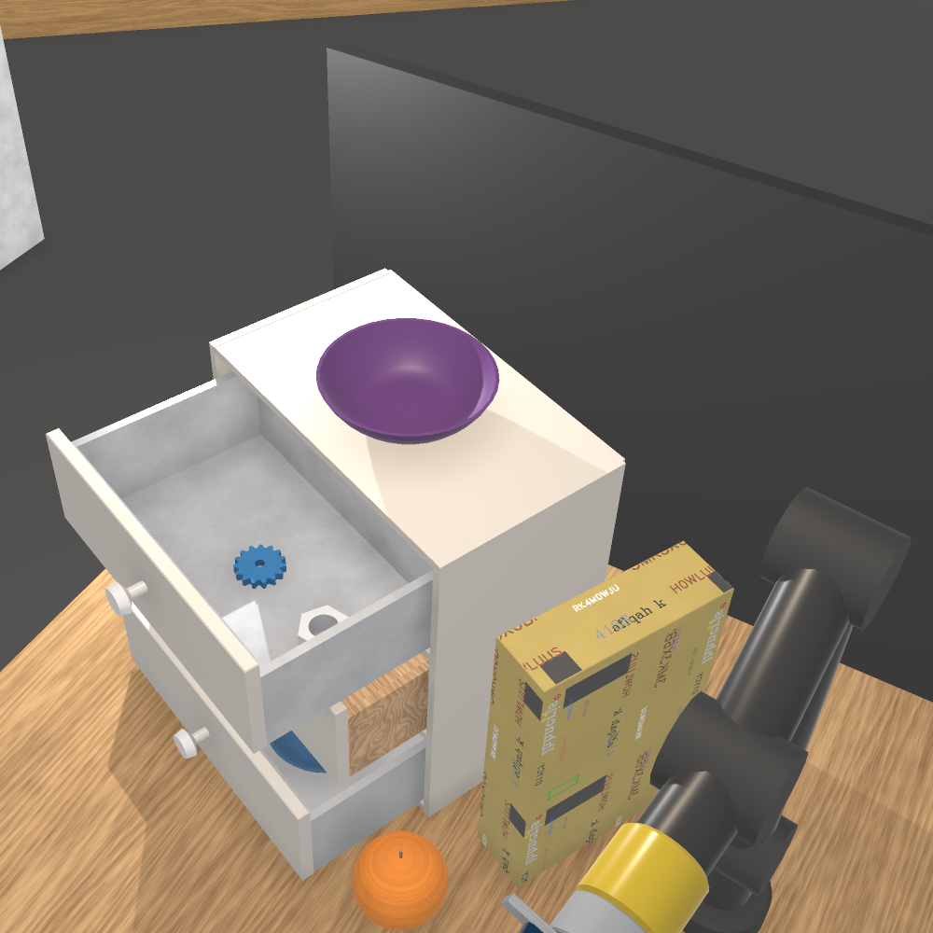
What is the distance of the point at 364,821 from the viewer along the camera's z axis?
3.940 ft

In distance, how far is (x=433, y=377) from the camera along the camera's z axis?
1158mm

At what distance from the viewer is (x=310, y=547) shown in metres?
1.166

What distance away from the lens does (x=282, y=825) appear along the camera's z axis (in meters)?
1.162

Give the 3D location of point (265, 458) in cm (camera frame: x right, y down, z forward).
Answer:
(-18.6, -0.7, 124.3)

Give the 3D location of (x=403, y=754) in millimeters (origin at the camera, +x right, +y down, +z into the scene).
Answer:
(-56, 255, 1189)

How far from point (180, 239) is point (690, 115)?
1.478 m

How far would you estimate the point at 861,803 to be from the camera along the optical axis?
4.200 ft

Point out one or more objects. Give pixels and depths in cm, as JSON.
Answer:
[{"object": "box", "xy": [593, 706], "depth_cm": 106.4}]

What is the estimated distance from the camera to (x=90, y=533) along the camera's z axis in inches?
44.54

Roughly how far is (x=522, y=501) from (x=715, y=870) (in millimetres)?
356

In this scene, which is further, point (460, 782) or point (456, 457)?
point (460, 782)

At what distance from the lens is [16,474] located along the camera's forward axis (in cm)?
260.9

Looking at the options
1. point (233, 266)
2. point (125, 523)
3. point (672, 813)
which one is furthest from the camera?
point (233, 266)

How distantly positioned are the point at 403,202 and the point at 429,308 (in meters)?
0.366

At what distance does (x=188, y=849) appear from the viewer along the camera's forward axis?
3.984ft

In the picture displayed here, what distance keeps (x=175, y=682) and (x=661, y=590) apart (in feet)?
1.550

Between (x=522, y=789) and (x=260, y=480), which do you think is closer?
(x=522, y=789)
